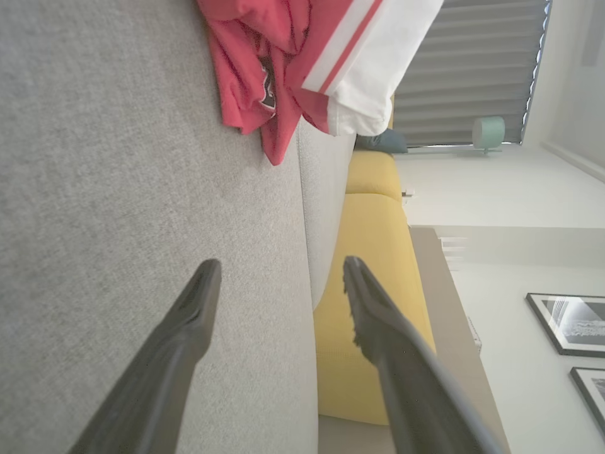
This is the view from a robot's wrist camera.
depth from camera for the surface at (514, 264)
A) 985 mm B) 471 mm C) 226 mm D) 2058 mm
D) 2058 mm
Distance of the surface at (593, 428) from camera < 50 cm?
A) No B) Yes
A) No
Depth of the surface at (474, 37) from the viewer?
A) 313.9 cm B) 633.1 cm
A) 313.9 cm
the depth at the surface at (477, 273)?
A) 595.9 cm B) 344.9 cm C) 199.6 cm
C) 199.6 cm
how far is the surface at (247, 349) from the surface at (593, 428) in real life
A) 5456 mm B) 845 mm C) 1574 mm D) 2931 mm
C) 1574 mm
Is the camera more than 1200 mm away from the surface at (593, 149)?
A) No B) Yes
B) Yes
